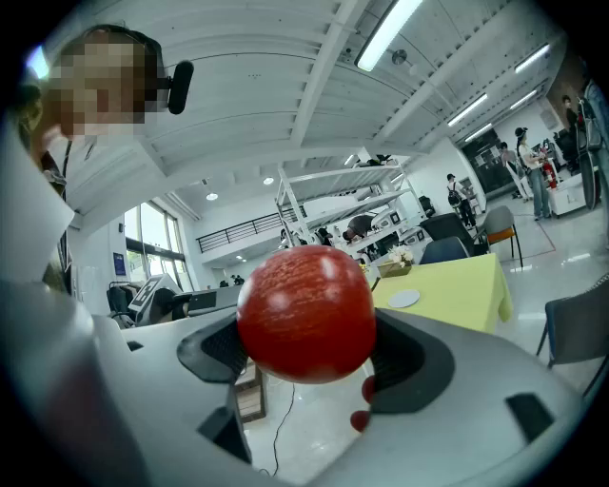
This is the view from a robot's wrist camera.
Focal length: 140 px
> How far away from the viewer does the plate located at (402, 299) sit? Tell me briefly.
Close to 59 centimetres.
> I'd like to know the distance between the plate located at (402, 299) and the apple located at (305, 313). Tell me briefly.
Best guess: 74 centimetres.
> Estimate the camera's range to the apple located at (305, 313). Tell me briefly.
Roughly 5 centimetres.
